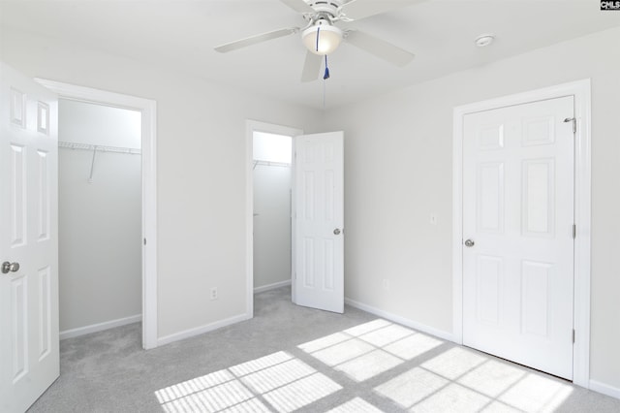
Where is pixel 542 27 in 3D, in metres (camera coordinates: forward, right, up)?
(2.13, 1.55, 1.19)

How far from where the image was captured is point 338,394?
7.04 ft

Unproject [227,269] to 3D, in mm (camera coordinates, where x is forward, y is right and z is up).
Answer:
(3336, -861, -649)

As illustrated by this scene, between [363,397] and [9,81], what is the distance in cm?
284

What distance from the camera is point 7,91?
1.78 metres

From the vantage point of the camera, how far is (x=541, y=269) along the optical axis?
2.45m

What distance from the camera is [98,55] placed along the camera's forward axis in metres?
2.53

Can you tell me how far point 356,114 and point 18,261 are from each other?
10.8ft

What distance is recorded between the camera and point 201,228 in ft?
10.3

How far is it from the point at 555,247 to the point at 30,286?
3591mm

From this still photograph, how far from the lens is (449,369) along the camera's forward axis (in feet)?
8.05

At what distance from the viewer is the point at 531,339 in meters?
2.49

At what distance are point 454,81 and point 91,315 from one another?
4104mm

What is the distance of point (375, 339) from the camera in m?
2.99

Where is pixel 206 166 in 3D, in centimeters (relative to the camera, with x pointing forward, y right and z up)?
(317, -102, 40)

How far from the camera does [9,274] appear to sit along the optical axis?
181 cm

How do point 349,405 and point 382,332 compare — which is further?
point 382,332

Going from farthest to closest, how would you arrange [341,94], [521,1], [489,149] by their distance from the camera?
[341,94] > [489,149] > [521,1]

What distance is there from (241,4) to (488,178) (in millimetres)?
2289

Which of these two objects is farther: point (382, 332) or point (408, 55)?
point (382, 332)

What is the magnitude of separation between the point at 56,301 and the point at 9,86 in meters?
1.44

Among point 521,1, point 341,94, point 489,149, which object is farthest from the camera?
point 341,94

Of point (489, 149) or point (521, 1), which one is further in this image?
point (489, 149)
